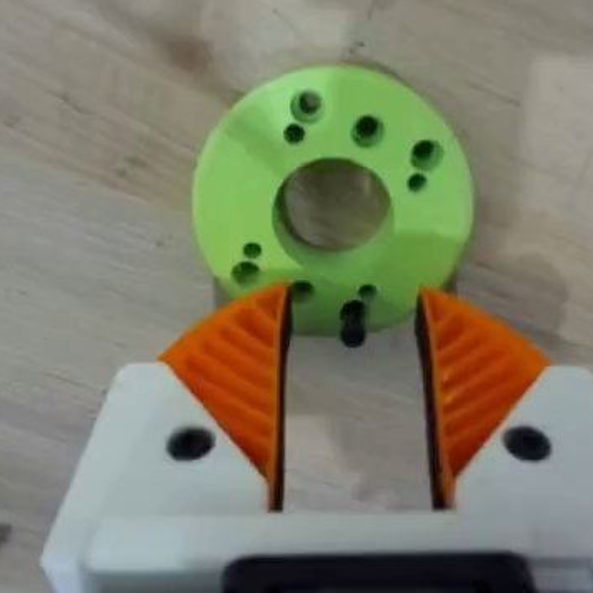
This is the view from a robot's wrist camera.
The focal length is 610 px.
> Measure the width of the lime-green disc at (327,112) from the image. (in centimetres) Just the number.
8.5
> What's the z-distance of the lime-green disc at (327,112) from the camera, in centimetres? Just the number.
17.5
